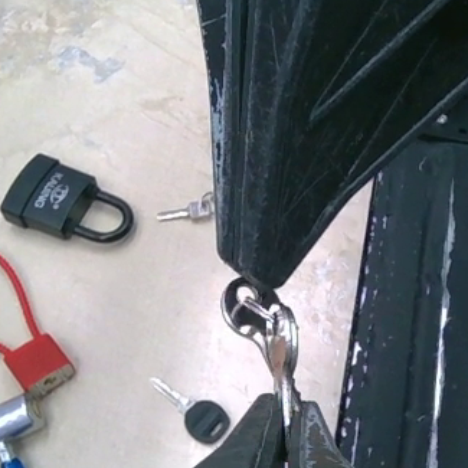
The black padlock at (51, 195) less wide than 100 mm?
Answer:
Yep.
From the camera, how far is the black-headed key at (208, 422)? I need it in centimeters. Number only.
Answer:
41.1
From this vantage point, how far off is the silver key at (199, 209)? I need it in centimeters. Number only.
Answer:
48.2
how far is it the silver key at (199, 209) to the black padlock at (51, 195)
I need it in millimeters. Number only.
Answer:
108
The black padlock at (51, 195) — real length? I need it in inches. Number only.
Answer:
3.5
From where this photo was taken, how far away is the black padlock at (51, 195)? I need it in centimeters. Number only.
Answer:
45.0
